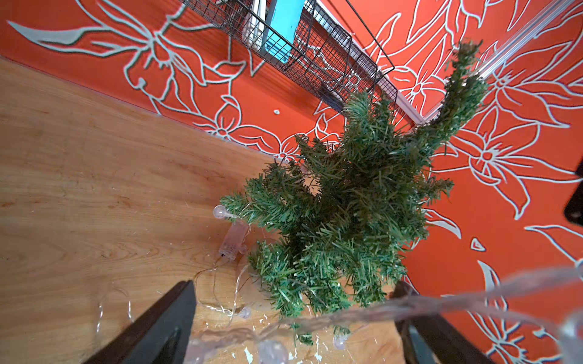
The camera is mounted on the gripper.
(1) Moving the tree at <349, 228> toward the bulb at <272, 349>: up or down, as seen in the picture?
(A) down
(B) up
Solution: (A)
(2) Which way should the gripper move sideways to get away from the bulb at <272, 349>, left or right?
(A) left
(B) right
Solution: (B)
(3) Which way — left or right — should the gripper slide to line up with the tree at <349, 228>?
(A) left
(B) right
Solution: (B)
